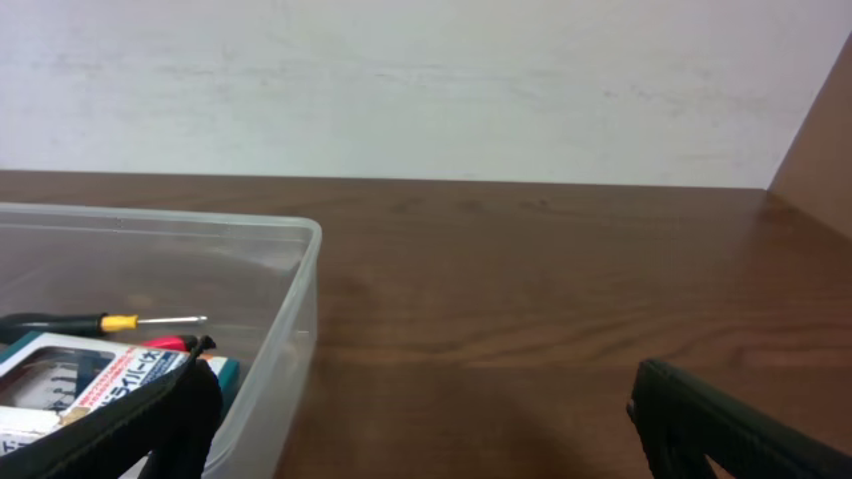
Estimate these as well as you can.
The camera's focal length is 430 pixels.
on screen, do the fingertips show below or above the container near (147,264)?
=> Below.
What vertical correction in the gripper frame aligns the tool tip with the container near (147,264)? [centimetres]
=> 7.6 centimetres down.
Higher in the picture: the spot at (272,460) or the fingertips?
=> The fingertips.
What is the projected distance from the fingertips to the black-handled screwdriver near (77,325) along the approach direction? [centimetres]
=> 18.3 centimetres.
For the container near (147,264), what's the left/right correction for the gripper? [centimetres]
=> 20.1 centimetres left.
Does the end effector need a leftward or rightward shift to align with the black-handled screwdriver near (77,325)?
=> Left.
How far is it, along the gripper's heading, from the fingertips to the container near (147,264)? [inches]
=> 8.0 inches.
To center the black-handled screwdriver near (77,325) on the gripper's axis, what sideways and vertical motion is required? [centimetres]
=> 25.2 centimetres left / 11.6 centimetres down.
